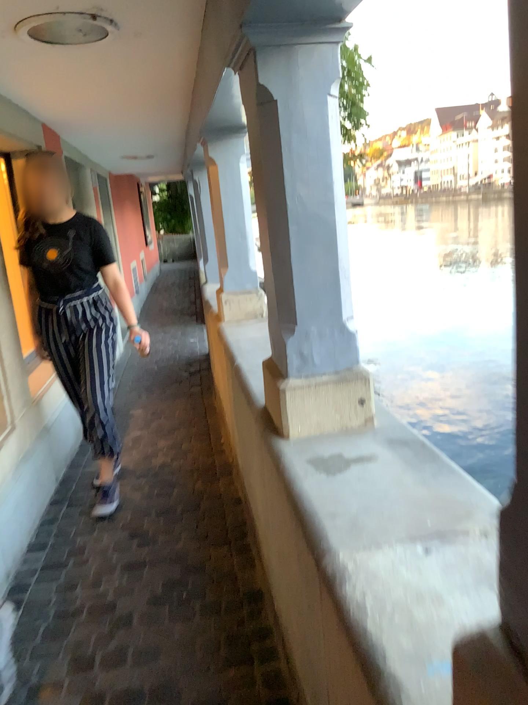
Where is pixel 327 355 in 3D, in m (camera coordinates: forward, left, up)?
(1.70, -0.19, -0.03)

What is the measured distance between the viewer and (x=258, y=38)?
4.96 ft

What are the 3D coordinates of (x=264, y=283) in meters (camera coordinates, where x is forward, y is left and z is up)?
(1.81, 0.00, 0.19)

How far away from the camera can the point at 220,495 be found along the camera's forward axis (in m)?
2.97

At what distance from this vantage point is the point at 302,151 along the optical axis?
159 centimetres

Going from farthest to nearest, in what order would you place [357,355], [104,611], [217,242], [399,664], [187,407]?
1. [187,407]
2. [217,242]
3. [104,611]
4. [357,355]
5. [399,664]

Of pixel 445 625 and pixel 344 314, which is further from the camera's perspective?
pixel 344 314

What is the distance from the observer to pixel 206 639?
1951 mm

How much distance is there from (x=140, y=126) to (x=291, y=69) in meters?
2.99

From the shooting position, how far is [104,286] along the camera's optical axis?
2.94m

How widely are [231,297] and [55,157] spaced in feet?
4.39

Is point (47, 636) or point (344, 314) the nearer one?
point (344, 314)

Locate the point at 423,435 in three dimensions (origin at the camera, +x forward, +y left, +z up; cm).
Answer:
(168, -46, -26)

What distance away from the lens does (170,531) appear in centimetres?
265

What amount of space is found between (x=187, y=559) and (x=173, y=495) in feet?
2.01

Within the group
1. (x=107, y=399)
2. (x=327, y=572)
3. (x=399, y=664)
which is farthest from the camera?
(x=107, y=399)

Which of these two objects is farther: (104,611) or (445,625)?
(104,611)

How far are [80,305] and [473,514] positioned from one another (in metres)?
2.14

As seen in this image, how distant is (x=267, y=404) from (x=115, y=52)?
5.68 ft

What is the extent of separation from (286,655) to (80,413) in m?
1.71

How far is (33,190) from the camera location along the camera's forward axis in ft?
9.03

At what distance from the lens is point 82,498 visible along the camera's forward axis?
3.01 meters

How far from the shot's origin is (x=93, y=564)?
95.0 inches
